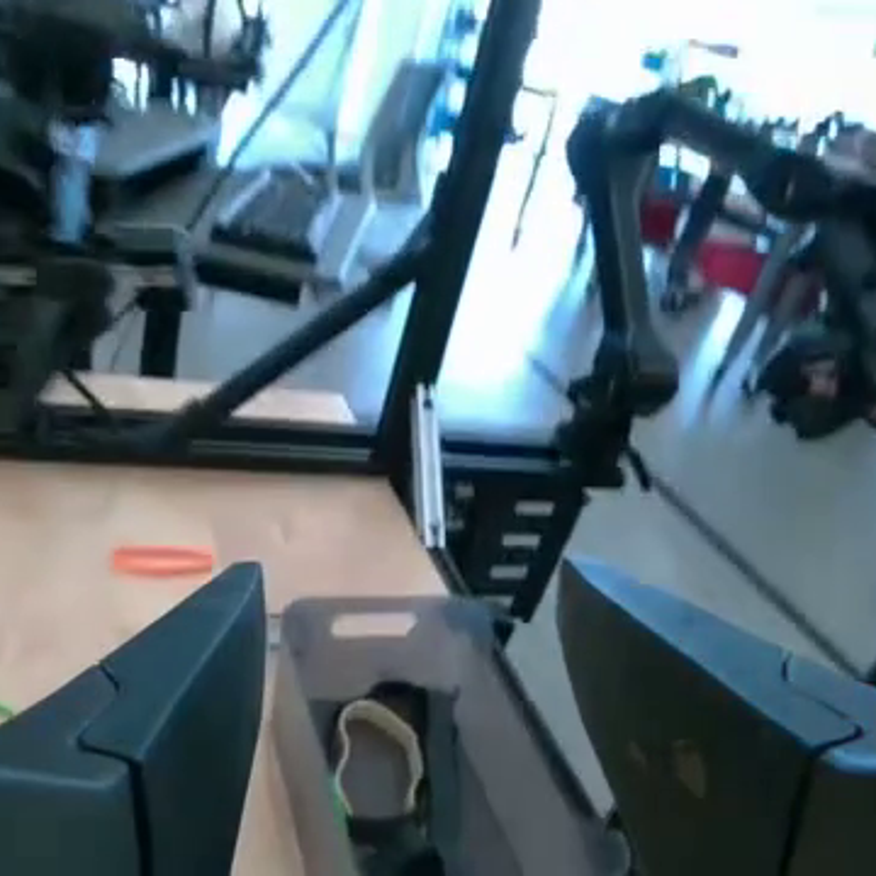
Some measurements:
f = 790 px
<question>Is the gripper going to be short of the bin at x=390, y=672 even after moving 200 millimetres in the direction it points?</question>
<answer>yes</answer>
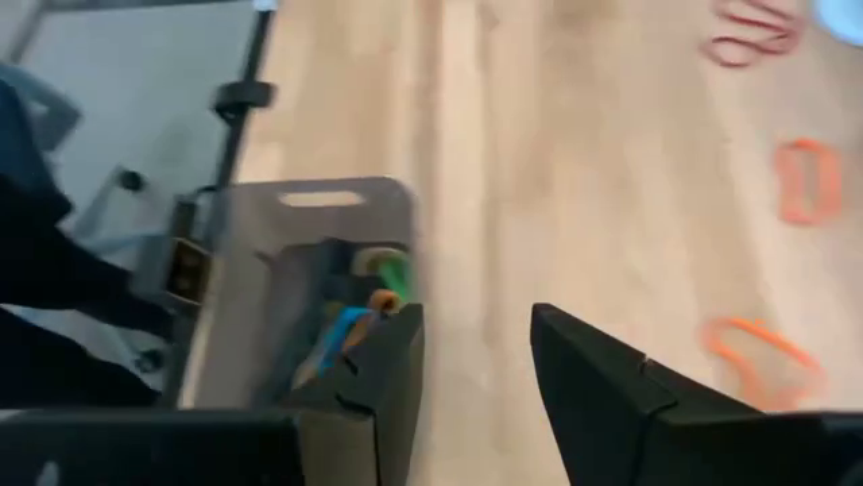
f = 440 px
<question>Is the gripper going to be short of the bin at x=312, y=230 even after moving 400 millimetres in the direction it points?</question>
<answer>no</answer>
